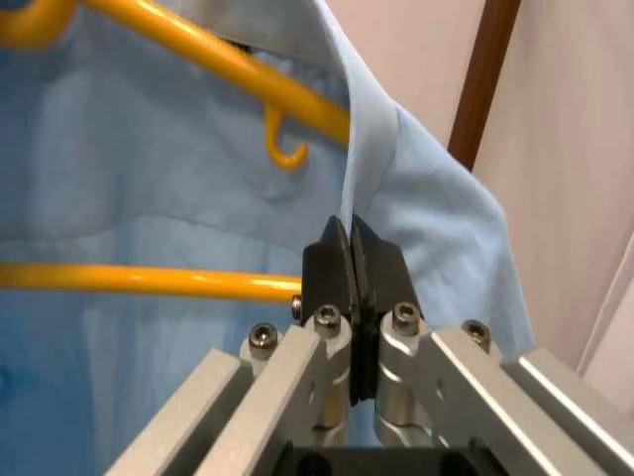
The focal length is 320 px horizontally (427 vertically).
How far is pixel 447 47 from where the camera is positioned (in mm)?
582

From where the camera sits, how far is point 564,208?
0.630 m

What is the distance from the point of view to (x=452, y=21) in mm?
571

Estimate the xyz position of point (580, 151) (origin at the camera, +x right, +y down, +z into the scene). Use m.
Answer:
(0.504, -0.126, 0.602)

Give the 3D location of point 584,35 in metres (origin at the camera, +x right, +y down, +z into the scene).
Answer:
(0.469, -0.265, 0.551)

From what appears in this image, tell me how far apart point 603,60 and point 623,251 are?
0.946ft

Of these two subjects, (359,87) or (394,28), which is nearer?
(359,87)

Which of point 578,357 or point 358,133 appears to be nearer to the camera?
point 358,133

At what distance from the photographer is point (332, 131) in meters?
0.144

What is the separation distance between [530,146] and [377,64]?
31.0 centimetres

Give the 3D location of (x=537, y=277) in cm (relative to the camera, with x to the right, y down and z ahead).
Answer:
(46.9, 5.8, 66.9)

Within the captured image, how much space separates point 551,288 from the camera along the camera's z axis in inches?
26.47

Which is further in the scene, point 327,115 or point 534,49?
point 534,49

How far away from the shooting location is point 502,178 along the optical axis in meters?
0.619

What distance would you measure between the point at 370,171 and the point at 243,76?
0.062 meters

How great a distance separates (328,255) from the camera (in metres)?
0.117

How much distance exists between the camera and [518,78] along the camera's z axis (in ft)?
1.861

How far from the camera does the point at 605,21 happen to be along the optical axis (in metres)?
0.545

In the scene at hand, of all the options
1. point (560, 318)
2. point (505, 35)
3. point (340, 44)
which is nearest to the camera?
point (340, 44)

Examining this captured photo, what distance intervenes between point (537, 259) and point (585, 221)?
0.330 ft

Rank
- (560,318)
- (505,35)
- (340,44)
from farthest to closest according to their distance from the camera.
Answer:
(560,318) → (505,35) → (340,44)

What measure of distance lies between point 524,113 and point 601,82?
137mm

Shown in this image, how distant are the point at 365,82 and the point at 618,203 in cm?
75.5
